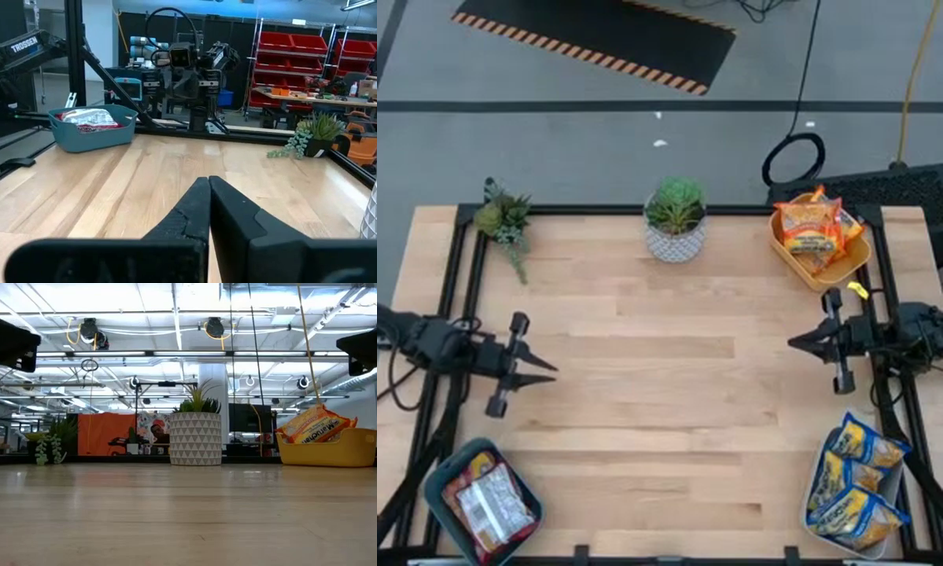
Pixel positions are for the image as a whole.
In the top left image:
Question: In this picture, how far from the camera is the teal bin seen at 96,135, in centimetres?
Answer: Depth: 59.4 centimetres.

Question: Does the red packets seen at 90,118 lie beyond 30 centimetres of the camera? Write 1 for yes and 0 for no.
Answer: 1

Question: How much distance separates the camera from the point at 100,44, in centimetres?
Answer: About 388.4 centimetres from the camera.

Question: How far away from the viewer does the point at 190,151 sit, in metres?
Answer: Around 0.657 metres.

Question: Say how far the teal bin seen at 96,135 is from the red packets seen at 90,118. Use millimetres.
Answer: Just about 50 millimetres.

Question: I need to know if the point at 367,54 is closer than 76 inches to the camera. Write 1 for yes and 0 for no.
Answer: 0

